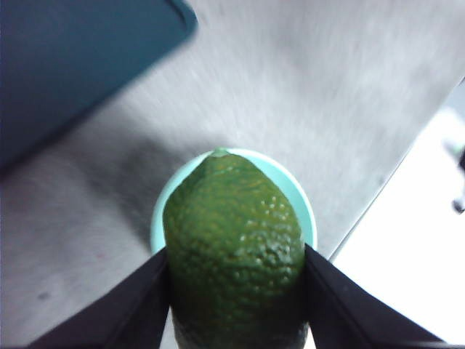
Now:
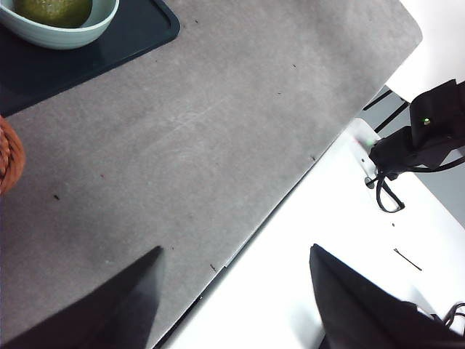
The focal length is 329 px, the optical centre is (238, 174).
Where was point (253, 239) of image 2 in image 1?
hidden
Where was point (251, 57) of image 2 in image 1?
[295, 46]
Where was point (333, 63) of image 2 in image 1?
[411, 32]
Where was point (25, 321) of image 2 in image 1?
out of view
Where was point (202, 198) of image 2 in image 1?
hidden
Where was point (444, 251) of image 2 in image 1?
out of view
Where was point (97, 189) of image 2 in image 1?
[96, 275]
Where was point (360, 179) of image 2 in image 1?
[445, 201]
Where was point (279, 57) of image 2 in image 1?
[335, 37]
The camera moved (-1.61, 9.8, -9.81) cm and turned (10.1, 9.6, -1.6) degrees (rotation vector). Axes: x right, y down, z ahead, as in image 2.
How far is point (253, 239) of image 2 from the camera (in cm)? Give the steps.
Match in image 1: hidden, so can't triangulate
Estimated depth ~ 37.0 cm
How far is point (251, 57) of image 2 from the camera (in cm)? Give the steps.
Match in image 1: (295, 46)
Lens distortion: small
With the camera's turn undone = (295, 46) rotated by (-10.1, -9.6, 1.6) degrees = (240, 111)
Shift in y = 111 - 57 = 54 px
Pixels from centre = 111 - 174 = -63 px
Depth = (focal length * move down - pixels from centre * move ahead) / shift = (329 * 9.8 - (-63) * (-9.81)) / 54 = (3224.2 - 618.03) / 54 = 2606.17 / 54 = 48.3 cm
